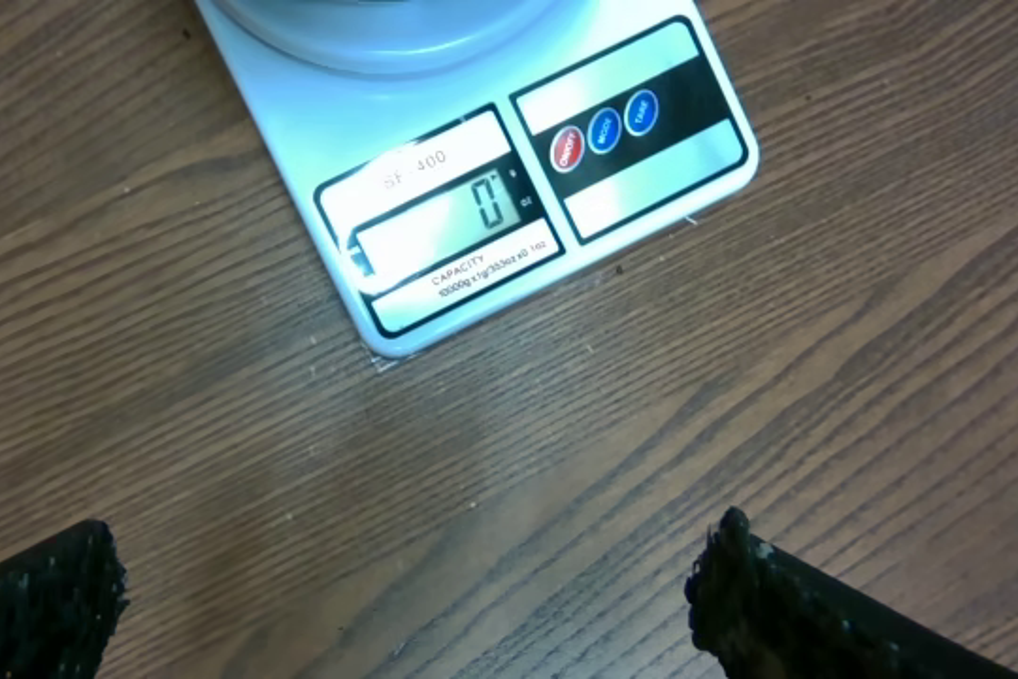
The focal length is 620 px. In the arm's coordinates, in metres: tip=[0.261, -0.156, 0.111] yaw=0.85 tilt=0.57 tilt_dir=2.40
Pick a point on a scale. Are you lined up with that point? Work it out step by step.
Scale: pixel (500, 132)
Going straight down, the gripper lands at: (412, 476)
Gap right in the image ≈ 0.028 m
Gap up in the image ≈ 0.115 m
Image right, in the arm's axes = (cos(yaw), sin(yaw)) = (cos(0.85), sin(0.85)) = (0.660, 0.751)
Image up, in the arm's axes = (-sin(yaw), cos(yaw)) = (-0.751, 0.660)
Move = gap right · image right + gap up · image up = 0.028 · (0.660, 0.751) + 0.115 · (-0.751, 0.660) = (-0.068, 0.097) m
Goal = tip + move = (0.261, -0.156) + (-0.068, 0.097) = (0.193, -0.059) m
Distance to move = √((-0.068)² + 0.097²) = 0.118 m
Lined up (within 0.02 m)? 0.118 ≥ 0.02, so no
